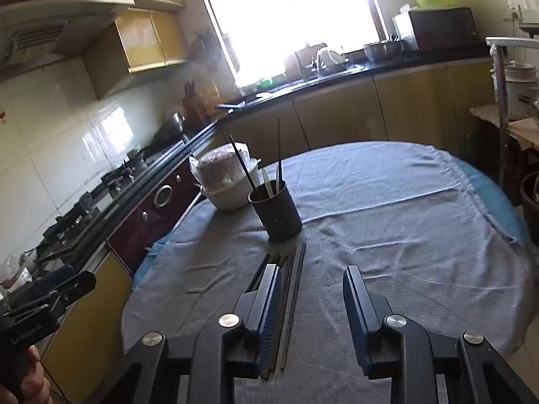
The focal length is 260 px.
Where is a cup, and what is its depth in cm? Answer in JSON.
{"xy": [277, 213], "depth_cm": 48.7}
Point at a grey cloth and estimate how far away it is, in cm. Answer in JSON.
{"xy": [394, 209], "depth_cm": 48.6}
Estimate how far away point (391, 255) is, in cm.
39.4
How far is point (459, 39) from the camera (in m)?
1.123
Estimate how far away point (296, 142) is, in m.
1.374
